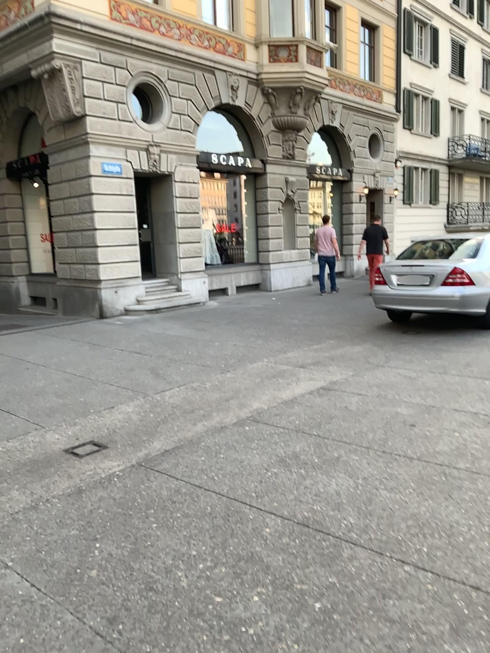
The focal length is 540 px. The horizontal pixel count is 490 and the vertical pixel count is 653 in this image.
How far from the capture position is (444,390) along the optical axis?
498cm

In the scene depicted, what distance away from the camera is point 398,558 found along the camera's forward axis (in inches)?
97.0

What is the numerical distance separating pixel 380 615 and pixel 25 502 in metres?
2.15

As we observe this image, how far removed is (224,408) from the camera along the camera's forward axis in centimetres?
486

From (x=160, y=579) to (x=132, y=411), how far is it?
2631 millimetres

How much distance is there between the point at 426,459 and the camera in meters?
3.53

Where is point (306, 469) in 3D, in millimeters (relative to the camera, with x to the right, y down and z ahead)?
(386, 928, 3488)

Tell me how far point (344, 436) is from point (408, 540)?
4.71ft

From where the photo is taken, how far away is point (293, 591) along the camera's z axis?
7.47ft

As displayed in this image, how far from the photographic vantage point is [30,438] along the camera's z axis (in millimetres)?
4332

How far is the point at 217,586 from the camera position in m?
2.33

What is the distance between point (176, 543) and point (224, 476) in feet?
2.56

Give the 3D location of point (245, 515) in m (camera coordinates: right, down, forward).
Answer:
(-0.01, 1.03, 2.94)

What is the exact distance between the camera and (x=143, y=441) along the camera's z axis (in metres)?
4.16

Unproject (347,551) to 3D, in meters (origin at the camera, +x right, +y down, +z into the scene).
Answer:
(0.47, 1.06, 2.55)

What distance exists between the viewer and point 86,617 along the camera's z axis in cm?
220
